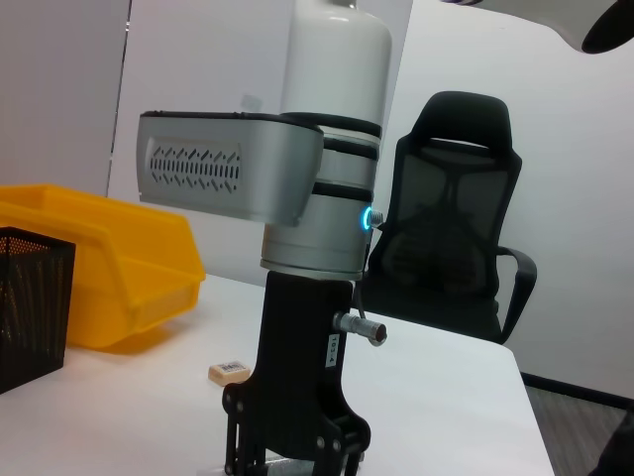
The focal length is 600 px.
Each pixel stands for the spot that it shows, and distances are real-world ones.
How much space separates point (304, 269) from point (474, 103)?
2032 mm

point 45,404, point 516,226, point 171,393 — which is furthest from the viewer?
point 516,226

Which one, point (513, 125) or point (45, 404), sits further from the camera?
point (513, 125)

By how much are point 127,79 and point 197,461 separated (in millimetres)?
629

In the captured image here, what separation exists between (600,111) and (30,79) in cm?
219.1

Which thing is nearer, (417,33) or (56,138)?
(56,138)

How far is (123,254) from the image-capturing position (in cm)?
67.5

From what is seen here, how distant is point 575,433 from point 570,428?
3.5 cm

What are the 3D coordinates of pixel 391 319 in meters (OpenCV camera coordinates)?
(0.114, 0.111, 0.840)

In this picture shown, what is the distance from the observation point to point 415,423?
537mm

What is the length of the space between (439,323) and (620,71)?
122.5 cm

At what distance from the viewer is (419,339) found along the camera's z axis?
77.7 centimetres

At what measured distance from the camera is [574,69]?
7.602ft

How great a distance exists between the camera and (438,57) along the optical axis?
238.2cm

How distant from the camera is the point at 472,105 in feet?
7.145

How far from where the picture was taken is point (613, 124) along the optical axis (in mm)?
2334

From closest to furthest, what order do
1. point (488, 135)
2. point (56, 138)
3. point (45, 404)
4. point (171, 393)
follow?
point (45, 404), point (171, 393), point (56, 138), point (488, 135)

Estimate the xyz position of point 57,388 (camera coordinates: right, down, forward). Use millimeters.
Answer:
(-199, 117, 482)

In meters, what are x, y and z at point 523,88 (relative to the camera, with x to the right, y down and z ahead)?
(0.826, -0.588, 2.355)

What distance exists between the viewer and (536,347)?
2.561 meters

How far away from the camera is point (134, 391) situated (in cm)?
50.0

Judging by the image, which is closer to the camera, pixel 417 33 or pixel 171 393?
pixel 171 393

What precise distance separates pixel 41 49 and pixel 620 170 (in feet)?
7.350
